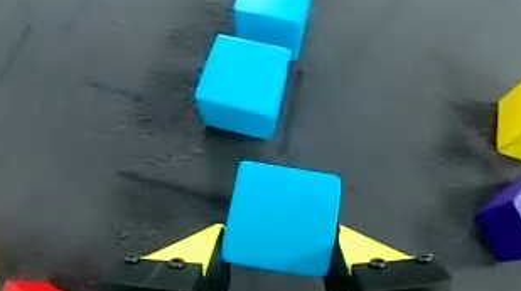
**Question:** Does the blue cube near column 284, row 209 come in narrower than 0.01 metres? (Y/N)
**Answer:** N.

**Question:** Considering only the image's vertical axis, to reach the blue cube near column 284, row 209, which way does the small sky-blue solid cube near column 243, row 79 need to move?
**Answer:** Down.

